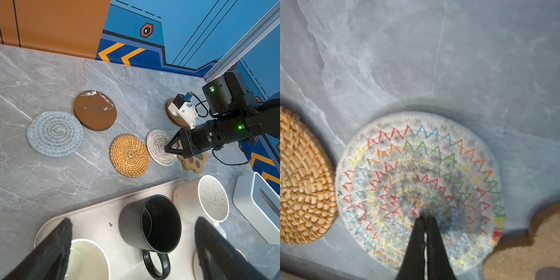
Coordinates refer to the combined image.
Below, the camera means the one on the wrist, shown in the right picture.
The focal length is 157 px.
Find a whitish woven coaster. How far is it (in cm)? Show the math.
Position in the image: (420, 174)
Endpoints: (335, 187), (503, 197)
Size in pixels = √((503 - 335)² + (197 - 187)²) = 168 px
Actual size ≈ 10.3 cm
Depth = focal length · actual size / size in pixels = 157 · 10.3 / 168 = 9.6 cm
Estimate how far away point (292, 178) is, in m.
0.110
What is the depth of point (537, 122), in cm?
7.8
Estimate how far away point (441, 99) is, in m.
0.084
